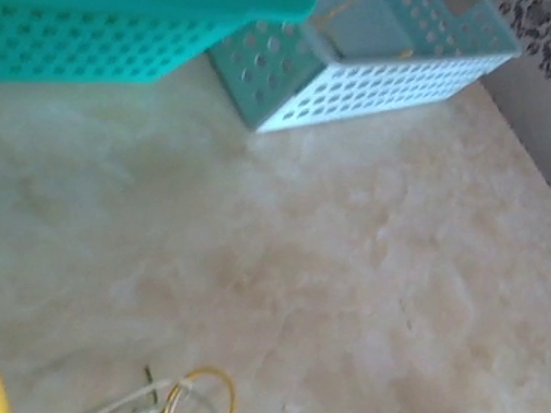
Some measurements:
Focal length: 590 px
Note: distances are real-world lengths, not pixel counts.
Euclidean distance pixel (439, 259) to pixel (457, 3):
256 millimetres
Euclidean distance pixel (24, 224) to pixel (246, 162):
141 millimetres
Euclidean distance pixel (167, 123) to pixel (377, 191):
166 millimetres
